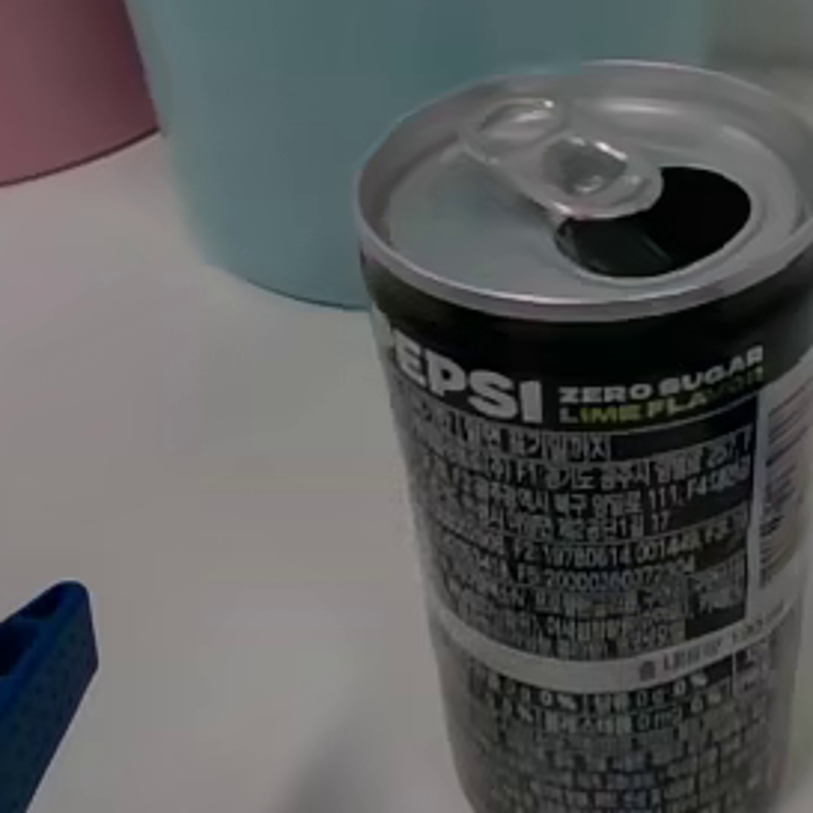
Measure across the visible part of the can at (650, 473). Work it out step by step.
Actual size ≈ 4.6 cm
Endpoints: (409, 473), (808, 473)
Size in the image = 808 - 409 = 399 px
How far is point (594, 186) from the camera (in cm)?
12.8
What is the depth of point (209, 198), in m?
0.29
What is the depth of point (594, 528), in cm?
12.4
